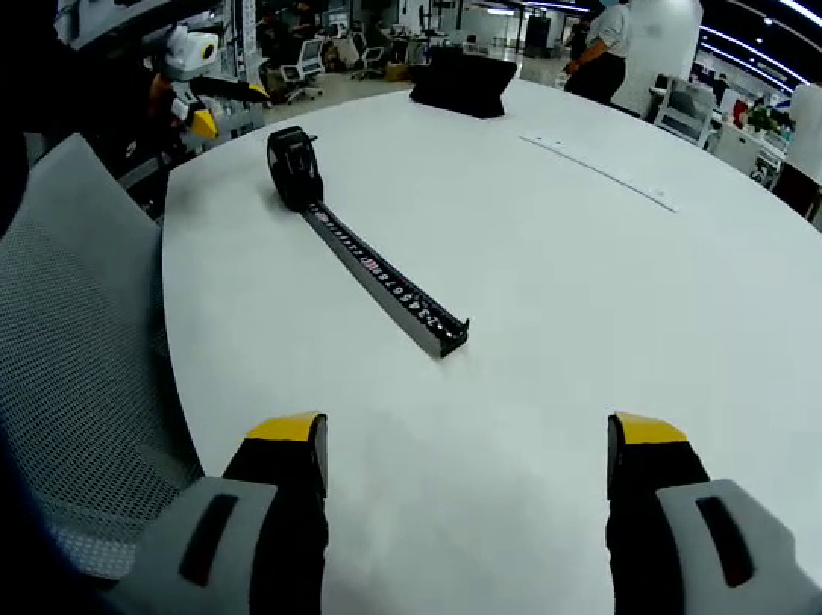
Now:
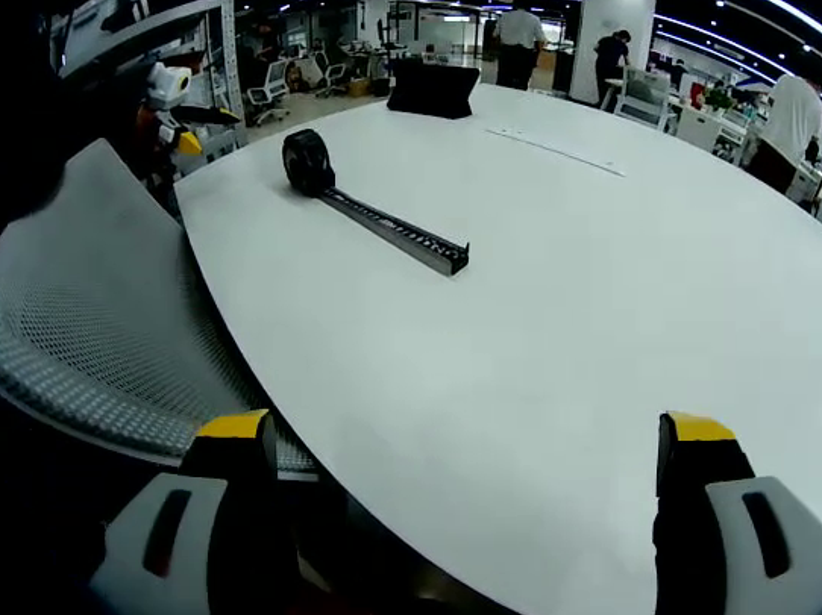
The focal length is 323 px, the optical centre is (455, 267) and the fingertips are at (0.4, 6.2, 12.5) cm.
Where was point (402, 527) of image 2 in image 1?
out of view
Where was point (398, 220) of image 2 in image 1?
[384, 262]
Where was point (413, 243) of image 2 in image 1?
[397, 302]
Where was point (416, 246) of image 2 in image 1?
[400, 307]
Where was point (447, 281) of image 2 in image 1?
[434, 366]
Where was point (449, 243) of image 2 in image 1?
[444, 311]
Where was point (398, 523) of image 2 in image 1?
out of view
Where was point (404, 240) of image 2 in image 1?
[386, 295]
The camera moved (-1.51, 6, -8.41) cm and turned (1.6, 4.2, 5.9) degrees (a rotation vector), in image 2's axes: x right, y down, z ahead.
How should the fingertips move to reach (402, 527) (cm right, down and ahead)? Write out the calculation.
In image 1: out of view, so can't triangulate
Depth by eye ≈ 13.6 cm
Right of the camera ≈ -3.0 cm
Down from the camera ≈ 14.7 cm
From the fingertips = (right, down, depth) - fingertips = (-3.0, 14.7, 13.6) - (0.4, 6.2, 12.5) = (-3.4, 8.5, 1.1) cm
Would the fingertips close on that exact spot? no
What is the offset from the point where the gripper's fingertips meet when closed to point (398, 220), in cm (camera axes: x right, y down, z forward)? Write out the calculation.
In image 1: (384, 262)
Lens distortion: small
Corrected for the turn = (384, 262) rotated by (-1.6, -4.2, -5.9) degrees = (359, 280)
Shift in y = 280 - 220 = 60 px
Pixels from centre = 280 - 267 = 13 px
Depth = (focal length × move down - pixels from centre × move ahead) / shift = (323 × 6 - 13 × (-8.41)) / 60 = (1938 - (-109.33)) / 60 = 2047.33 / 60 = 34.1 cm
Right of the camera ≈ -6.2 cm
Down from the camera ≈ -5.1 cm
From the fingertips = (right, down, depth) - fingertips = (-6.2, -5.1, 34.1) - (0.4, 6.2, 12.5) = (-6.6, -11.3, 21.6) cm
Would the fingertips close on that exact spot? no
